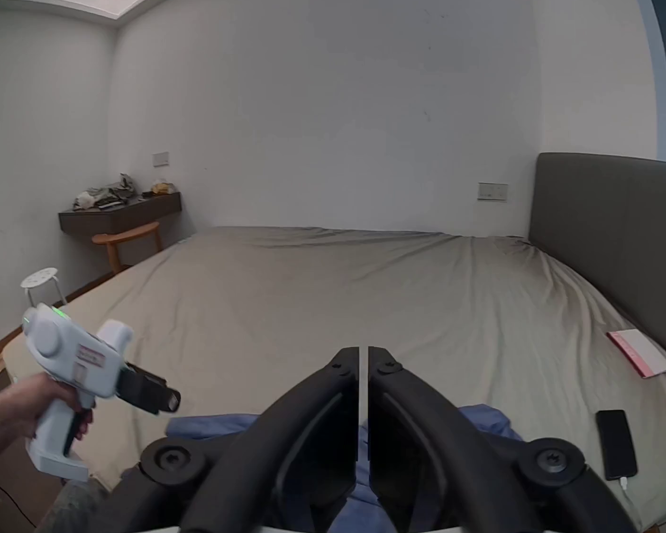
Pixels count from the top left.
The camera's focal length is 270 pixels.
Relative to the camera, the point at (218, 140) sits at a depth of 148.8 centimetres.
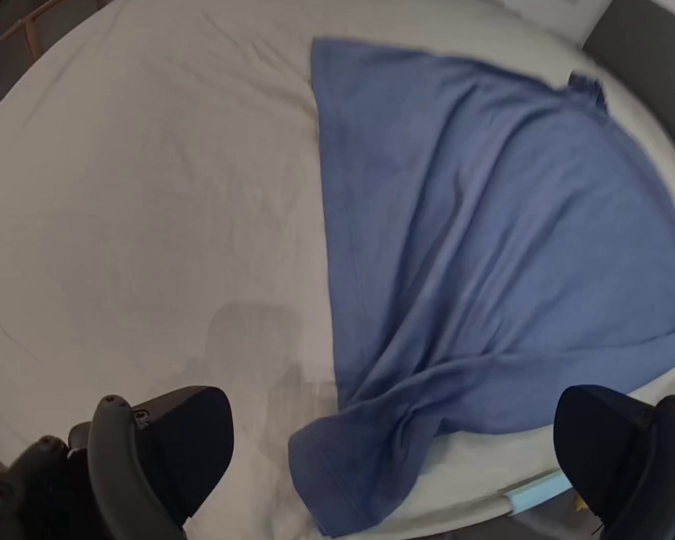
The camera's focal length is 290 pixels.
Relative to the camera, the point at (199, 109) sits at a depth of 22.8 centimetres.
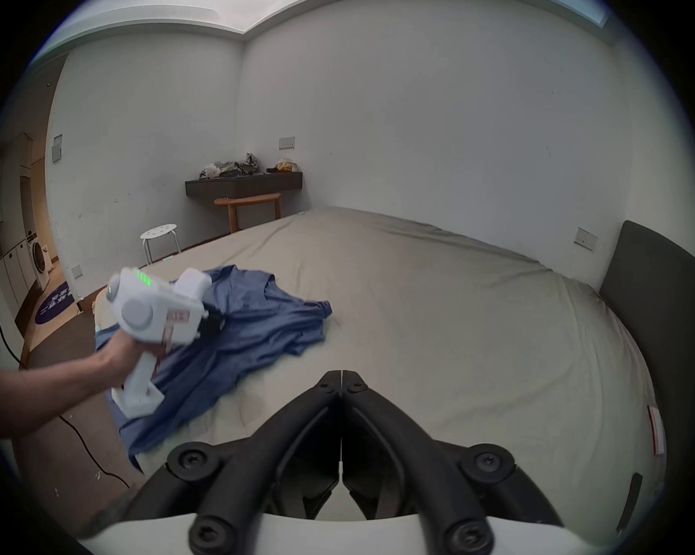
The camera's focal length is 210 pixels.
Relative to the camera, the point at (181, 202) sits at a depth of 152.6 centimetres.
